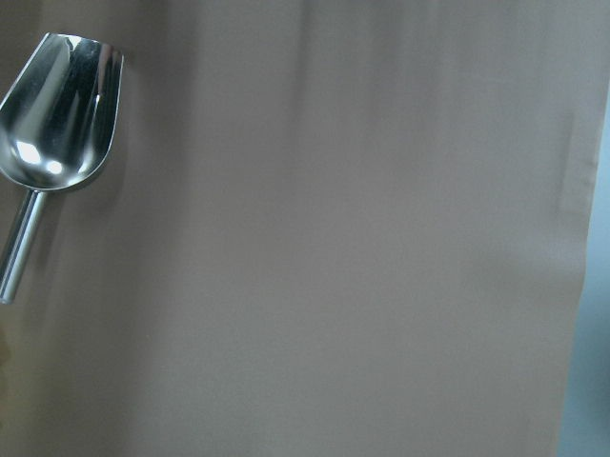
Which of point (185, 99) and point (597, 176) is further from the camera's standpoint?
point (597, 176)

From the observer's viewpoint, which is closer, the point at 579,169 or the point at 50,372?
the point at 50,372

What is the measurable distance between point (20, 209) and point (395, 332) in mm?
346

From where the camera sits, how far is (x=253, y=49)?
41.2 centimetres

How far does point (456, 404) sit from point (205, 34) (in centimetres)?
42.8

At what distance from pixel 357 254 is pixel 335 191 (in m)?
0.064

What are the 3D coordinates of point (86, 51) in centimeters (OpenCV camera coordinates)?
(-19.4, -15.5, 38.8)

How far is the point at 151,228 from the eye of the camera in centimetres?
40.9

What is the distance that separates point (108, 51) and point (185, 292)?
0.229 m

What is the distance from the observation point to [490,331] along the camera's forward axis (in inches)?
17.08

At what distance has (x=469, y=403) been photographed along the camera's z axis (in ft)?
1.424

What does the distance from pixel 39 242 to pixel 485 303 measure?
1.395ft

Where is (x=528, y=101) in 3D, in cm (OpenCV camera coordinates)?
(21.8, -12.3, 43.1)

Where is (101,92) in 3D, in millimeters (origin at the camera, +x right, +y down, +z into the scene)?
(-180, -118, 386)

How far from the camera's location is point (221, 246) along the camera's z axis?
413mm

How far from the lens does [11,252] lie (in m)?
0.350

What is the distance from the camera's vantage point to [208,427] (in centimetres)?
41.7

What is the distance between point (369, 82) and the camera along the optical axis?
420 mm

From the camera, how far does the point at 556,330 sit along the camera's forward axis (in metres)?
0.439

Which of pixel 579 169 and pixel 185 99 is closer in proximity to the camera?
pixel 185 99

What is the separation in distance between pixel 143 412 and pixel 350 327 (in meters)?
0.210
